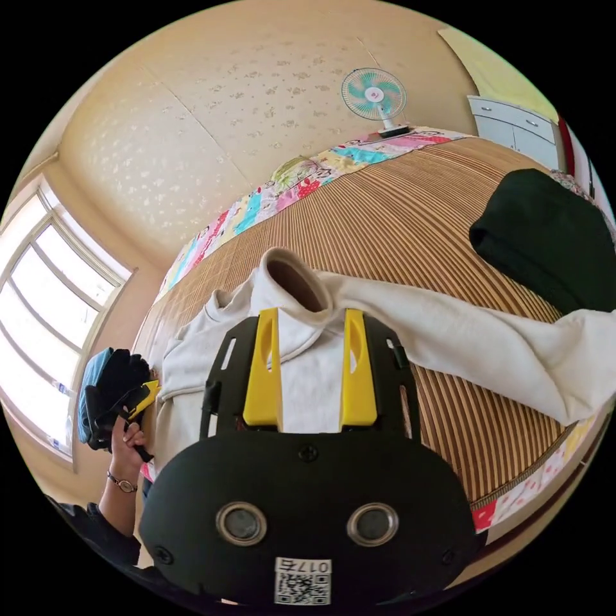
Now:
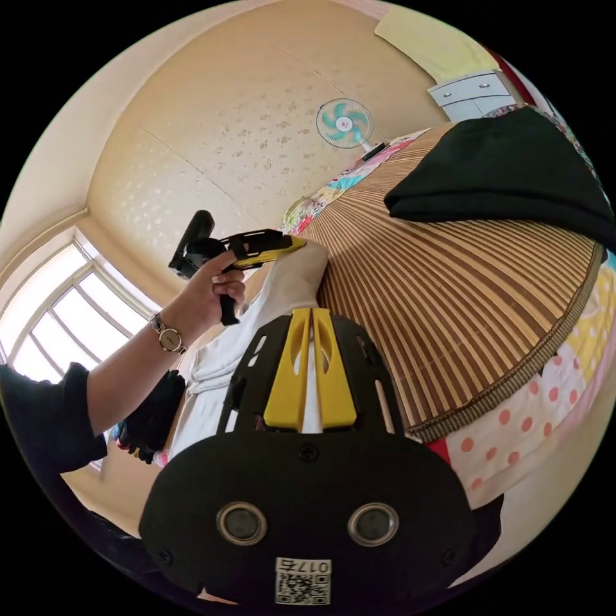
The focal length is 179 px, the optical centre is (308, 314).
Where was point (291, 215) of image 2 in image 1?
[286, 173]
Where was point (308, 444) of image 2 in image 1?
on the gripper
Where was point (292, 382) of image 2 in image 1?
moved
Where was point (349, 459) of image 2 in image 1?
on the gripper
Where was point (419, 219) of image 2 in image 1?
[497, 268]
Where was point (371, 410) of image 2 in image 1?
on the gripper
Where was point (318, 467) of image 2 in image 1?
on the gripper
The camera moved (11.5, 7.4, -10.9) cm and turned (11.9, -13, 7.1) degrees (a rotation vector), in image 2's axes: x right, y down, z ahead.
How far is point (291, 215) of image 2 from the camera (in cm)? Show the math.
Same point in image 1: (286, 173)
Lens distortion: too large to triangulate
Depth by eye ≈ 113.9 cm
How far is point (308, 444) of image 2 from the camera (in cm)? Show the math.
Same point in image 1: it moves with the camera, so can't triangulate
Depth by eye ≈ 4.7 cm
